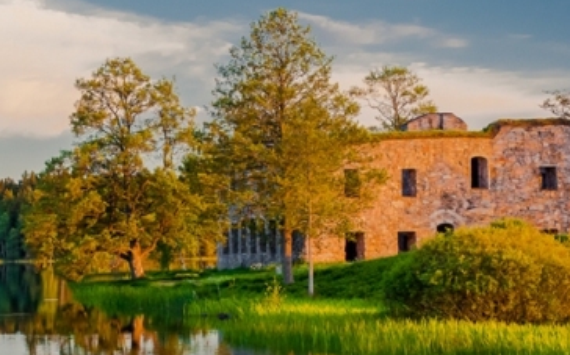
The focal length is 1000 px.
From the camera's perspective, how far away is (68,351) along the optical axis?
2674 centimetres

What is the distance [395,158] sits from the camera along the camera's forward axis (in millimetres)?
51447

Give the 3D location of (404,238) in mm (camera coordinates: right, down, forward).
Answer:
(6085, 3142, 52049)

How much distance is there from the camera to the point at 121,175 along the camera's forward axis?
51702mm

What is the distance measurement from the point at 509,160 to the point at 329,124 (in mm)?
14733

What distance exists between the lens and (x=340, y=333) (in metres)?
24.8

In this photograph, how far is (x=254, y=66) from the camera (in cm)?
4217

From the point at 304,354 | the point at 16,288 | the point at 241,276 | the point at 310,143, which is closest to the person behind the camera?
the point at 304,354

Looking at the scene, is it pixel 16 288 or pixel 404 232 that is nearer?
pixel 404 232

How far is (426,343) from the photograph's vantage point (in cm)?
2140

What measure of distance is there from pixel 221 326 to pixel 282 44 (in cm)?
1525

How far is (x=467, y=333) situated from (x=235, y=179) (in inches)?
1029

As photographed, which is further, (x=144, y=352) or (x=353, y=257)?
(x=353, y=257)

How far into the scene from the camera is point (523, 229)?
25.6 metres

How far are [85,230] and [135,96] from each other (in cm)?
753

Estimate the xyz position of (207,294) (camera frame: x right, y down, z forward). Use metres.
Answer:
(-3.18, 4.82, 40.80)

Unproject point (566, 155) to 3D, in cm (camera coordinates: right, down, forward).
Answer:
(1437, -110, 5327)

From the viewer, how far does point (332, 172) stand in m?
40.9

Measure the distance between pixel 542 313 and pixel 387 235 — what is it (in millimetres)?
27246

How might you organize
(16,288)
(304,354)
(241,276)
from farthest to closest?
(16,288) > (241,276) > (304,354)

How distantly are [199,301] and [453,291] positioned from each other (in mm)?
15301

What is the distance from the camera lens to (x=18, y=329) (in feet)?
111

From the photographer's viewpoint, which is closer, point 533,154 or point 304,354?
point 304,354
